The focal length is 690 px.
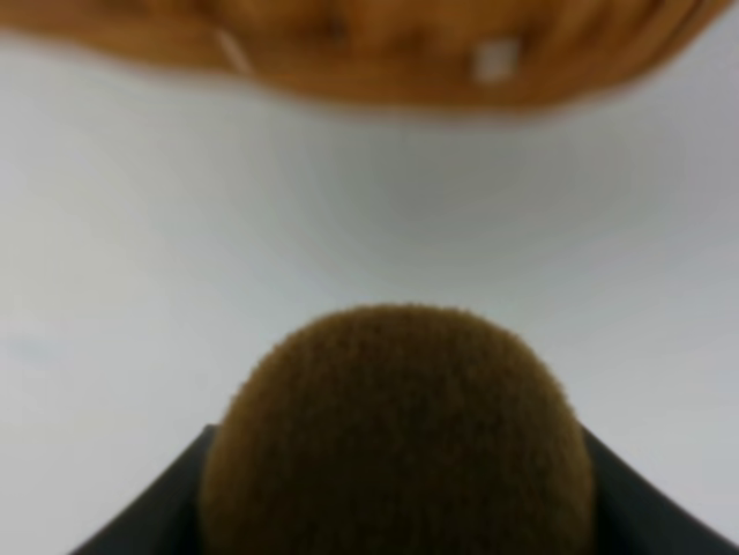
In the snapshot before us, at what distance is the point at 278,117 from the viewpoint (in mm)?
163

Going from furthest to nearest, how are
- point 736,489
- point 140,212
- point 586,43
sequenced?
point 140,212, point 586,43, point 736,489

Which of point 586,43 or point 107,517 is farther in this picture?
point 586,43

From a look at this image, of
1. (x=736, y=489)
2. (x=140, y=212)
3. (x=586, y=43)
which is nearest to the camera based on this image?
(x=736, y=489)

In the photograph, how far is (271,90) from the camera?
16.0cm

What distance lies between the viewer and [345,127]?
16.3cm

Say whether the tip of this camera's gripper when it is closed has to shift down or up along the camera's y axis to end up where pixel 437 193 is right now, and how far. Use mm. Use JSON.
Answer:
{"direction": "up", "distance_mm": 52}

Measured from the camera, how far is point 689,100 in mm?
158

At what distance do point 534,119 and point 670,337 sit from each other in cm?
7.0

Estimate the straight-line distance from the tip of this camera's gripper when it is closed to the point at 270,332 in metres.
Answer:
0.076

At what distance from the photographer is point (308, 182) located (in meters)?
0.169

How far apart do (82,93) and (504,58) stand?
3.79 inches

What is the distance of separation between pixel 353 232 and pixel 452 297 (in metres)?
0.031

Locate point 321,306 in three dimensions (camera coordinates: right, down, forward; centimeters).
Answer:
(-1.2, 0.6, 18.4)

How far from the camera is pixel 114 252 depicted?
0.179 m

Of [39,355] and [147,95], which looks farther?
[39,355]

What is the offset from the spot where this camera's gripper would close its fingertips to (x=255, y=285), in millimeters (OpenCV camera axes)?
(-34, -30, 62)

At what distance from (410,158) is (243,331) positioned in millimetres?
65

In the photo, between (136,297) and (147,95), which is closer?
(147,95)

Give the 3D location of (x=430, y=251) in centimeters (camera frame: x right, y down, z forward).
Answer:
(1.6, -0.8, 17.6)

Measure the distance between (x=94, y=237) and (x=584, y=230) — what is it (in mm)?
123

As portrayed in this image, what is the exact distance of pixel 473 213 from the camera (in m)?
0.171

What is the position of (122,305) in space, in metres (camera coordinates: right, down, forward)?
(-0.065, 0.006, 0.185)

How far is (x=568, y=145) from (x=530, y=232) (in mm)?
23

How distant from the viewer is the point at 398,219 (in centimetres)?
17.3

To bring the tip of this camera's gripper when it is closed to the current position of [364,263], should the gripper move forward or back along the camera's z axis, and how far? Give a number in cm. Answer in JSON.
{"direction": "forward", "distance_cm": 5.8}

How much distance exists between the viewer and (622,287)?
178 mm
